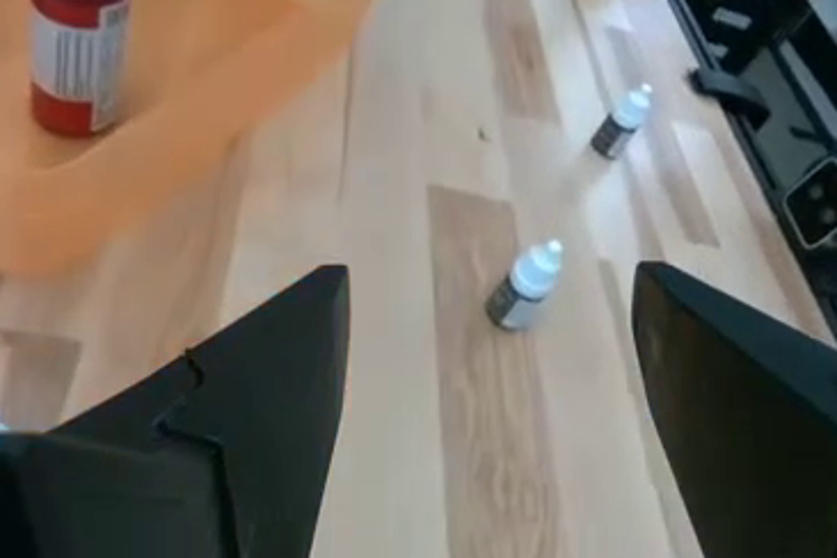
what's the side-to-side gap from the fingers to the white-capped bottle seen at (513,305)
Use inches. 1.0 inches to the right
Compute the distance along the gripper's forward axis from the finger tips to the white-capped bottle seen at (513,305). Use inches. ~7.2 inches
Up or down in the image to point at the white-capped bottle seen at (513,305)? down
